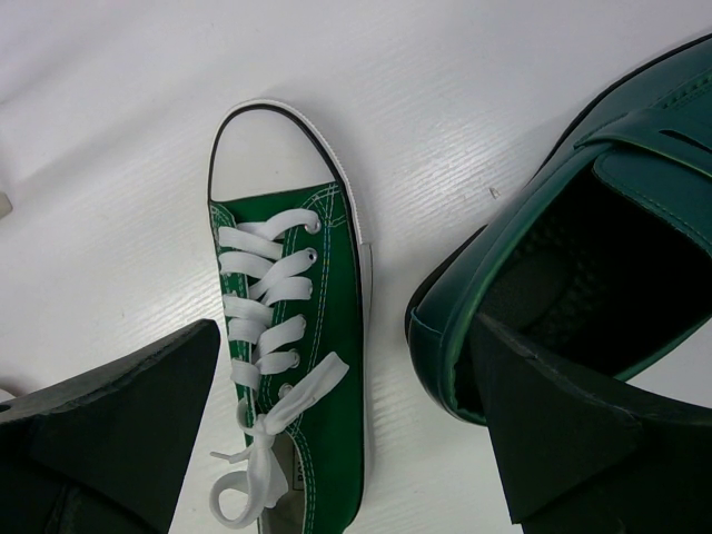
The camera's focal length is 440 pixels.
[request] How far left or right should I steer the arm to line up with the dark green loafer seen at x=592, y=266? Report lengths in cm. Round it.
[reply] right 13 centimeters
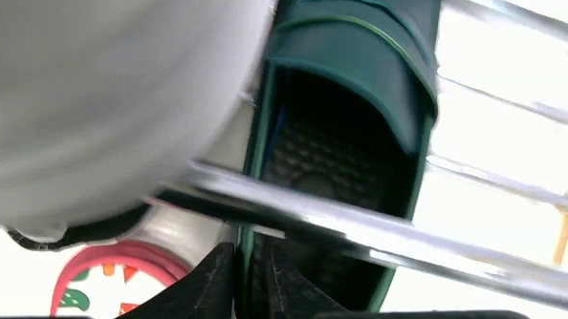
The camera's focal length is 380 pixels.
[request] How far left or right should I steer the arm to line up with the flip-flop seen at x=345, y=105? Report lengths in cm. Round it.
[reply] right 5 centimeters
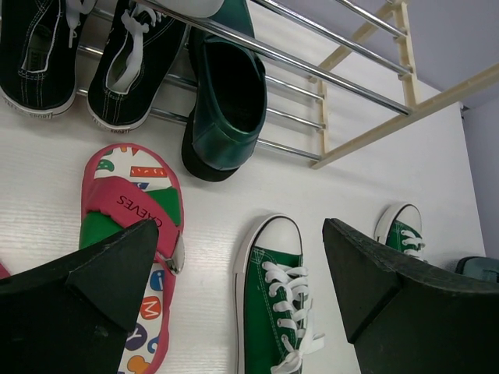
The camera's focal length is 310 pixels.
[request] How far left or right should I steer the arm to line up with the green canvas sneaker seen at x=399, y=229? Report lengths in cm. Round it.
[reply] right 26 centimeters
